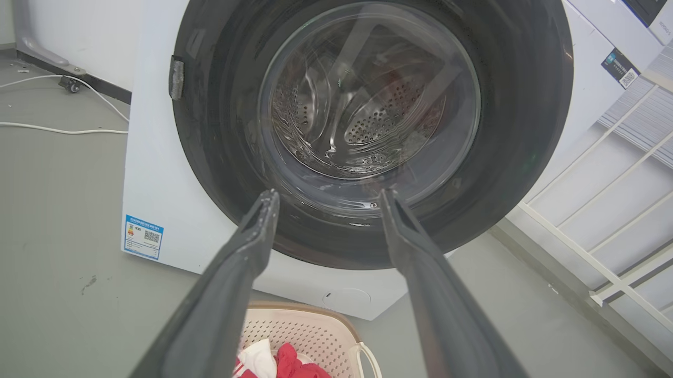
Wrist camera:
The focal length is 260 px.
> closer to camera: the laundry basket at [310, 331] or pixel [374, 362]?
Pixel [374, 362]
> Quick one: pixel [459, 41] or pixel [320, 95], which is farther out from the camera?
Pixel [320, 95]
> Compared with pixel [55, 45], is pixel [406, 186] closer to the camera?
Yes
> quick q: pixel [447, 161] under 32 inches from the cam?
Yes
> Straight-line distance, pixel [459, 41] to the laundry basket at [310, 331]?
Roughly 22 inches
